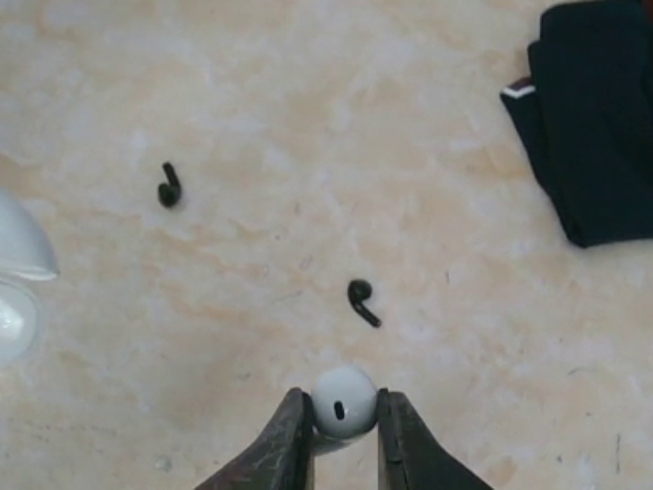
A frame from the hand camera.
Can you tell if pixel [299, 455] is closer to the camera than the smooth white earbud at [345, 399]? Yes
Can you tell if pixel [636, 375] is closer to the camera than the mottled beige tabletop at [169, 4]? Yes
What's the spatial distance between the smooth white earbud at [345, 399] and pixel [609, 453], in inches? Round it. 13 inches
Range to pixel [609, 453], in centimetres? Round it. 39 centimetres
